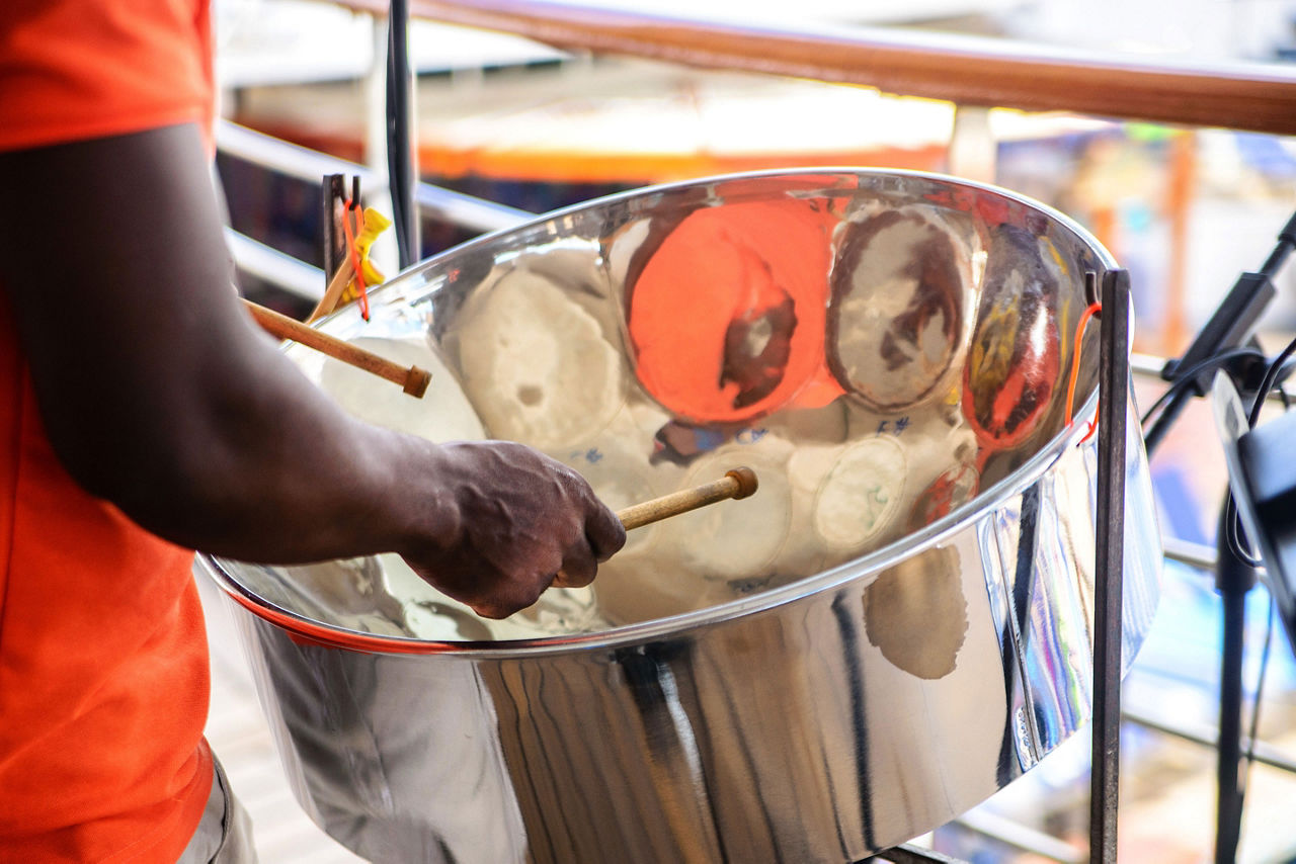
What gripper opening do I need for the drumstick at <341, 350>?
Roughly 0.01m.
How far is the orange cable at <1076, 364> from me, looking through this camera?
Close to 1.27m.
